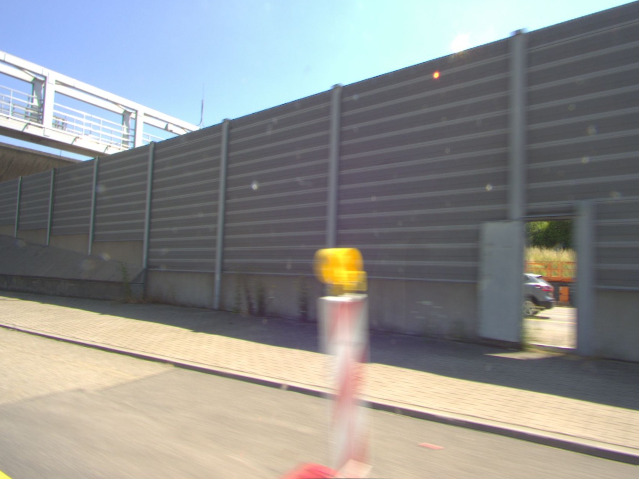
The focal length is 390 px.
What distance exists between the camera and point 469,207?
7173 millimetres

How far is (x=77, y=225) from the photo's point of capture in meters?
17.4

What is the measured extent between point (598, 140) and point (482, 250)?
95.4 inches

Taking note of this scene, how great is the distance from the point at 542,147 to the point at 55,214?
20.1 metres

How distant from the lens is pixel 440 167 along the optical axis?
299 inches

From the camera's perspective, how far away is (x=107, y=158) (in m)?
16.3

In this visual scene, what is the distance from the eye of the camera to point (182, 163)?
43.2 feet

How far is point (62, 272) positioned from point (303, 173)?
38.6 ft

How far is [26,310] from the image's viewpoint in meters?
11.3

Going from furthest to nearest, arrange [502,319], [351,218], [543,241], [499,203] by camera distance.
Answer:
[543,241] → [351,218] → [499,203] → [502,319]

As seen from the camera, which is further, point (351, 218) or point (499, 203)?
point (351, 218)

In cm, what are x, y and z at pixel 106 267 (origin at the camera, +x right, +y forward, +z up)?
(-780, 1491, -101)

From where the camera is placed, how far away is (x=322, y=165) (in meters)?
9.47

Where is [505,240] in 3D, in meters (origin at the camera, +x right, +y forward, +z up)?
(3.20, 6.59, -0.01)

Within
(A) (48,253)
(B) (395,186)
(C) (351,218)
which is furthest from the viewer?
(A) (48,253)

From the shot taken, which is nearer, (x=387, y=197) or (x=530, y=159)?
(x=530, y=159)

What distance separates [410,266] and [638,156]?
13.3ft

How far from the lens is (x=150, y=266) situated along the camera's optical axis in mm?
13800

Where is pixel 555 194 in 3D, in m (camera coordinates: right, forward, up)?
(3.92, 6.31, 0.71)

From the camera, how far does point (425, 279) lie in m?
7.60

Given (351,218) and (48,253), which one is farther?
(48,253)

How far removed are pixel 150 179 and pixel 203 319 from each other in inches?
260

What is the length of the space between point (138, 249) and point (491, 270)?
1202 cm
